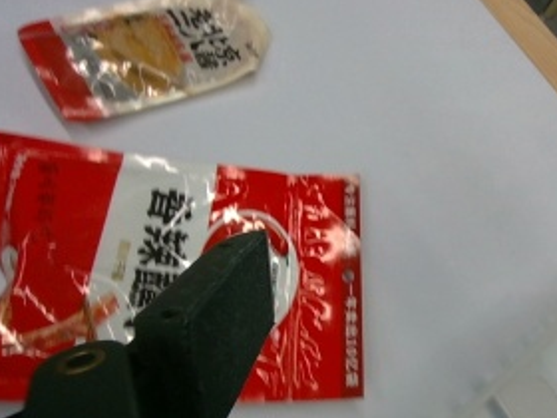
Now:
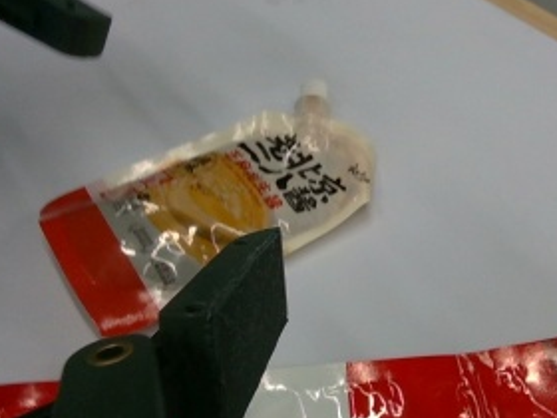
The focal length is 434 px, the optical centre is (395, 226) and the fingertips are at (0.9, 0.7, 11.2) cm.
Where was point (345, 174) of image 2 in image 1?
[242, 48]
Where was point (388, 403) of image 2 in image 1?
[238, 189]
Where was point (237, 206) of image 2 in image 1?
[159, 55]
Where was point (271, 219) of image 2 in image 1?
[182, 69]
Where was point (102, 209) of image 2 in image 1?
[63, 39]
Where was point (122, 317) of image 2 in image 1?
[77, 109]
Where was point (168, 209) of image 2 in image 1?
[110, 48]
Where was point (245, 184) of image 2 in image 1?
[167, 41]
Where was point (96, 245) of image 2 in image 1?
[60, 62]
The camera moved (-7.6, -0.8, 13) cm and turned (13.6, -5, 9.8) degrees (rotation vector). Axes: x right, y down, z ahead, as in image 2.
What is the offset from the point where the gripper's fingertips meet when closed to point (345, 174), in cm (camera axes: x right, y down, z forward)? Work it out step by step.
Match in image 1: (242, 48)
Lens distortion: small
With the camera's turn undone = (242, 48) rotated by (-13.6, 5, -9.8) degrees = (274, 185)
Disparity in x = 274 - 345 = -71 px
Pixels from centre = 274 - 395 = -121 px
Depth = (focal length * move right - pixels from centre * move ahead) / disparity = (434 * (-7.6) - (-121) * 13) / (-71) = (-3298.4 - (-1573)) / (-71) = -1725.4 / (-71) = 24.3 cm
Right of the camera = (x - centre x) * depth / focal length = (345 - 395) * 24.3 / 434 = -2.8 cm
Down from the camera = (y - centre y) * depth / focal length = (174 - 226) * 24.3 / 434 = -2.9 cm
Offset = (right, down, depth) - fingertips = (-2.8, -2.9, 24.3) - (0.9, 0.7, 11.2) = (-3.7, -3.6, 13.1) cm
Between the fingers? no
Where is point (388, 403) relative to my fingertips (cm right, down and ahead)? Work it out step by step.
Match in image 1: (238, 189)
Lens distortion: small
With the camera's turn undone = (238, 189) rotated by (-13.6, 5, -9.8) degrees = (282, 316)
Disparity in x = 282 - 388 = -106 px
Pixels from centre = 282 - 395 = -113 px
Depth = (focal length * move right - pixels from centre * move ahead) / disparity = (434 * (-7.6) - (-113) * 13) / (-106) = (-3298.4 - (-1469)) / (-106) = -1829.4 / (-106) = 17.3 cm
Right of the camera = (x - centre x) * depth / focal length = (388 - 395) * 17.3 / 434 = -0.3 cm
Down from the camera = (y - centre y) * depth / focal length = (403 - 226) * 17.3 / 434 = 7.1 cm
Offset = (right, down, depth) - fingertips = (-0.3, 7.1, 17.3) - (0.9, 0.7, 11.2) = (-1.2, 6.4, 6.1) cm
Between the fingers? no
